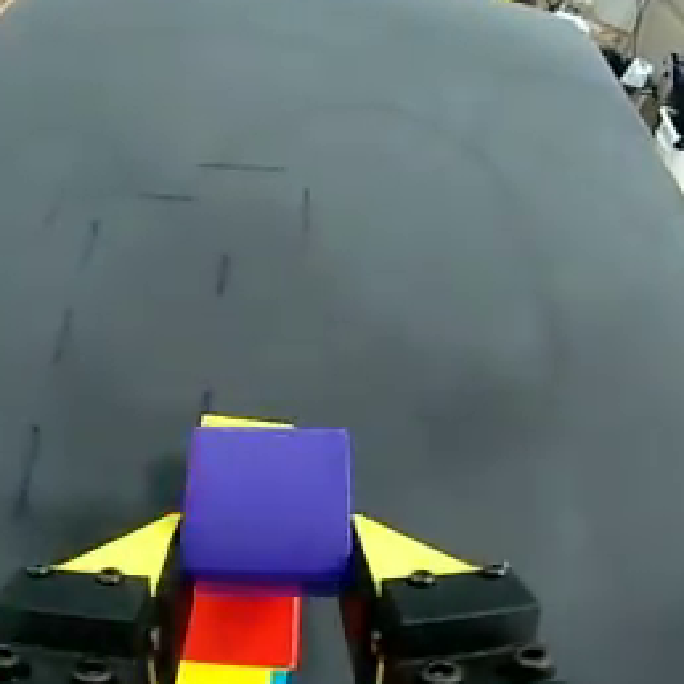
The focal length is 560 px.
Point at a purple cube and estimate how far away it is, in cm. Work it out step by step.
Position in the image: (266, 523)
Opposite edges: (184, 506), (351, 509)
Span in pixels = sqrt((351 - 184)^2 + (509 - 506)^2) = 167 px
Real span: about 3.2 cm
Distance from the camera = focal length * real span / span in pixels = 560 * 3.2 / 167 = 10.7 cm
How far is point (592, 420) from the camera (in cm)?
27.6
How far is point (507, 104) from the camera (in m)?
0.435
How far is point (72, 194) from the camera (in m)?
0.354
